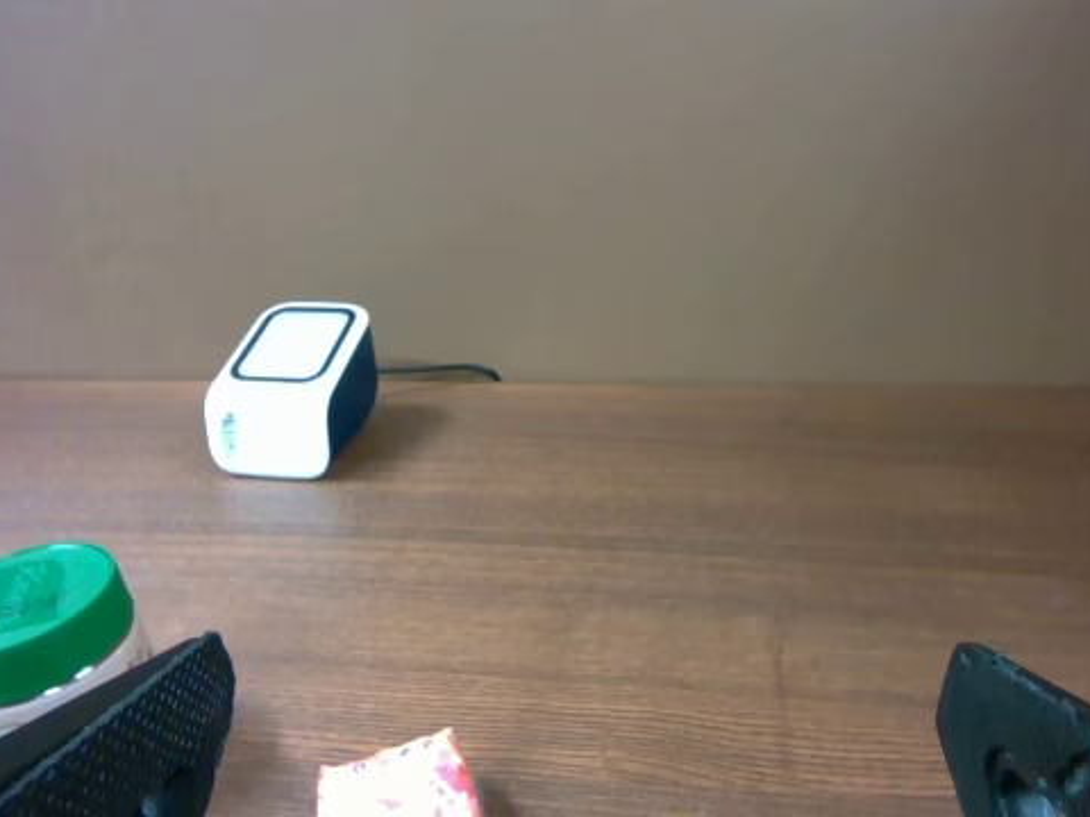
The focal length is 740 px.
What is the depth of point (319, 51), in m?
0.533
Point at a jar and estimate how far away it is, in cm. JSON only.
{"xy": [5, 632], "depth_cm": 25.3}
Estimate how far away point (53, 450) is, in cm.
54.9
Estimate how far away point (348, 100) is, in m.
0.547
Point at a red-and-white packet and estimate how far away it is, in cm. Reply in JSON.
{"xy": [393, 781], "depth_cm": 25.5}
